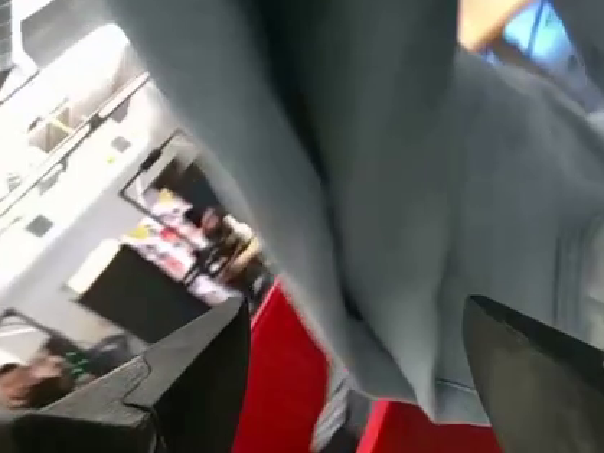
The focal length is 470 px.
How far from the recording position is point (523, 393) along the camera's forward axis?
0.257ft

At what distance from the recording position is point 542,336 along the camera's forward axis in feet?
0.262

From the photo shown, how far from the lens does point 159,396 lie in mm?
62

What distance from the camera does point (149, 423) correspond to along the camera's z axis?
57 millimetres

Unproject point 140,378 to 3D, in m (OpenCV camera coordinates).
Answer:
(-0.023, 0.022, 0.067)

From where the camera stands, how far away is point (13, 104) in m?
3.118

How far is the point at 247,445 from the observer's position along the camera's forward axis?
0.646 metres

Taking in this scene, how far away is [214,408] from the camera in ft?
0.262

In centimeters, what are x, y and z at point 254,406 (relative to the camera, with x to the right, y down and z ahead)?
(-6.9, 26.3, 67.7)

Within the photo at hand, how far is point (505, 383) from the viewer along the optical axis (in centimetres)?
8.4

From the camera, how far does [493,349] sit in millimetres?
89

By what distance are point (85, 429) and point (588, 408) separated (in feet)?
0.208

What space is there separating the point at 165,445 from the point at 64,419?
0.075 feet

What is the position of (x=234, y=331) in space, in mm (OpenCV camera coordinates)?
(-13, 20, 90)
